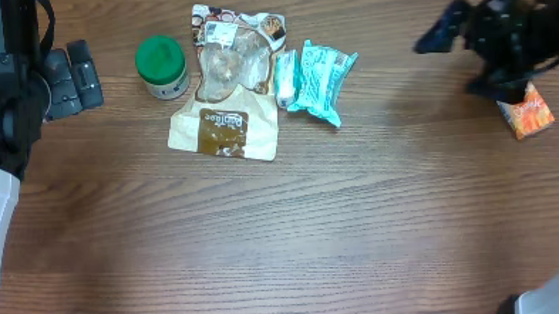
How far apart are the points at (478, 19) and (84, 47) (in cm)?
43.5
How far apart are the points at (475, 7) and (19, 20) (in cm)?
50.3
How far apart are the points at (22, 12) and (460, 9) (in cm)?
48.7
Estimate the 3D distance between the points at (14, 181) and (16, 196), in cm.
1.2
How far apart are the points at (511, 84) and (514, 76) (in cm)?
1.1
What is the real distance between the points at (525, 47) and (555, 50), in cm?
3.1
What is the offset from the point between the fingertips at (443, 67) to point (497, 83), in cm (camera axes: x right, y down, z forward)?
4.5, 2.1, -7.2
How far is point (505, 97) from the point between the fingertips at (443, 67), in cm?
8.8
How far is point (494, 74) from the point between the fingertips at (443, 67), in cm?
9.2
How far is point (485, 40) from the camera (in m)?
0.740
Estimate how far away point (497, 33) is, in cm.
73.7
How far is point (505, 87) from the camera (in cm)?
76.7
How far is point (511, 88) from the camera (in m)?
0.766
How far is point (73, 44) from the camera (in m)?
0.648
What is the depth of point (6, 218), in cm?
45.4
